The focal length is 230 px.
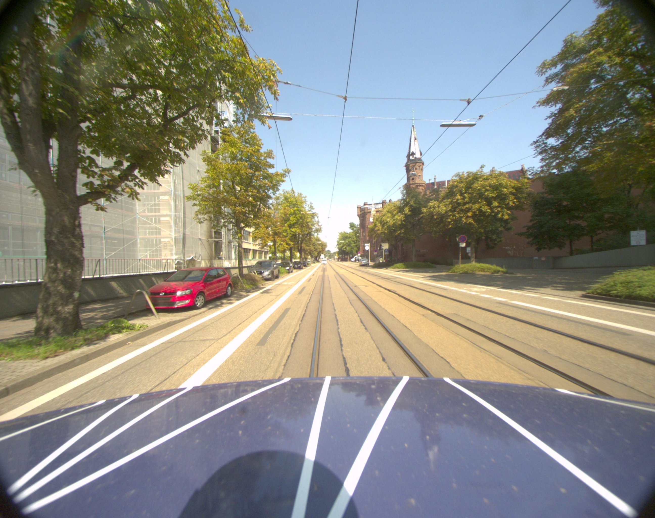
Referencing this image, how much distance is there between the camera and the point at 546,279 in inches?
513

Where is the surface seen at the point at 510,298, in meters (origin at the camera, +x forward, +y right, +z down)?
(8.43, 6.66, 1.35)

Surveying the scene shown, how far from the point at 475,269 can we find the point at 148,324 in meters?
20.2

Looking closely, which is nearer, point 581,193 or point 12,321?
point 12,321

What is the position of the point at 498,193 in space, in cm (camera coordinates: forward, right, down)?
(1838, 1359, -543)

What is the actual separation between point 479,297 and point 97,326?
487 inches

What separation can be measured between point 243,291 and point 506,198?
20.8 m

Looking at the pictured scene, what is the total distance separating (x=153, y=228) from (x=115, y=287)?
14.8 meters

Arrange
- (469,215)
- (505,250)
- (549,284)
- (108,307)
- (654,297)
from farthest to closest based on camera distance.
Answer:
(505,250) → (469,215) → (549,284) → (108,307) → (654,297)

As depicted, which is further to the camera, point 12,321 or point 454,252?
point 454,252

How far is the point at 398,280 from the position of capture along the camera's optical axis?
52.7ft

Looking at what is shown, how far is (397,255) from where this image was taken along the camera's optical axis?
156 feet

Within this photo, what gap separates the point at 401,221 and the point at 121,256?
29.0m

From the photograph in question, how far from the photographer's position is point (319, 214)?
120ft

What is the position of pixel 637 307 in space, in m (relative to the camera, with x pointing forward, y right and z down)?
(6.19, 8.32, 1.24)

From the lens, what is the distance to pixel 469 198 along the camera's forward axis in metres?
20.7

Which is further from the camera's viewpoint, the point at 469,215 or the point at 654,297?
the point at 469,215

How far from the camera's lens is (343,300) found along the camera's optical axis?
922 cm

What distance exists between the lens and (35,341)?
5.13 metres

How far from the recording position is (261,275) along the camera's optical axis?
57.6ft

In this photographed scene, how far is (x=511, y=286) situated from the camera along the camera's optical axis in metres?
11.5

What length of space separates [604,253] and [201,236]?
38.9 metres

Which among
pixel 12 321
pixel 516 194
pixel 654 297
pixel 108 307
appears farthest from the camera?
pixel 516 194
